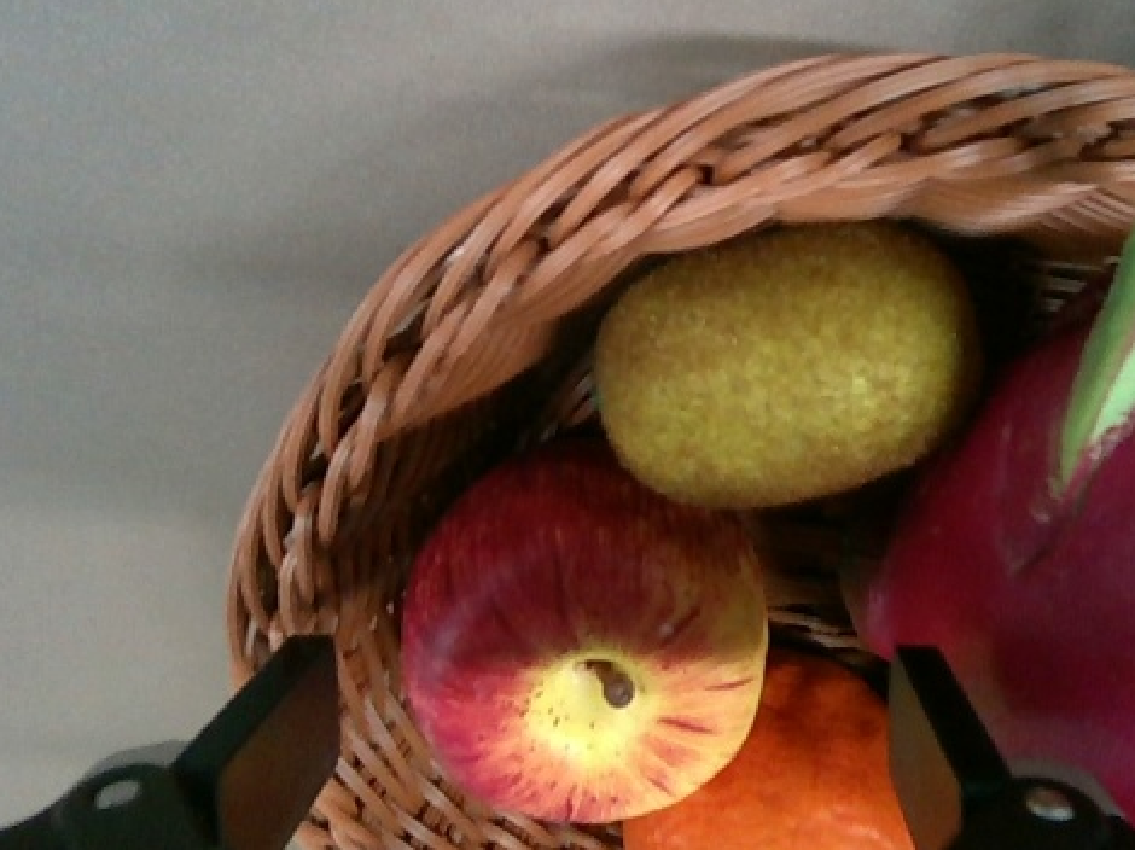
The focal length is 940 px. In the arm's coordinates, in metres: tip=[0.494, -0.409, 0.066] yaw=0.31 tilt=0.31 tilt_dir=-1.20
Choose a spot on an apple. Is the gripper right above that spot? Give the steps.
Apple: at (583, 612)
Where the gripper would land: (615, 693)
Gap right in the image ≈ -0.005 m
Gap up in the image ≈ 0.016 m
Image right, in the arm's axes = (cos(yaw), sin(yaw)) = (cos(0.31), sin(0.31)) = (0.952, 0.305)
Image up, in the arm's axes = (-sin(yaw), cos(yaw)) = (-0.305, 0.952)
Move = gap right × image right + gap up × image up = -0.005 × (0.952, 0.305) + 0.016 × (-0.305, 0.952) = (-0.010, 0.014) m
Goal = tip + move = (0.494, -0.409) + (-0.010, 0.014) = (0.484, -0.395) m
Length of the move = √((-0.010)² + 0.014²) = 0.017 m
Lined up (within 0.02 m)? 0.017 < 0.02, so yes
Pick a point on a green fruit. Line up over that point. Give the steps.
Green fruit: at (781, 368)
Where the gripper would land: (615, 693)
Gap right in the image ≈ 0.027 m
Gap up in the image ≈ 0.062 m
Image right, in the arm's axes = (cos(yaw), sin(yaw)) = (cos(0.31), sin(0.31)) = (0.952, 0.305)
Image up, in the arm's axes = (-sin(yaw), cos(yaw)) = (-0.305, 0.952)
Move = gap right × image right + gap up × image up = 0.027 × (0.952, 0.305) + 0.062 × (-0.305, 0.952) = (0.007, 0.067) m
Goal = tip + move = (0.494, -0.409) + (0.007, 0.067) = (0.501, -0.342) m
Length of the move = √(0.007² + 0.067²) = 0.067 m
Lined up before the move (within 0.02 m)? 0.067 ≥ 0.02, so no
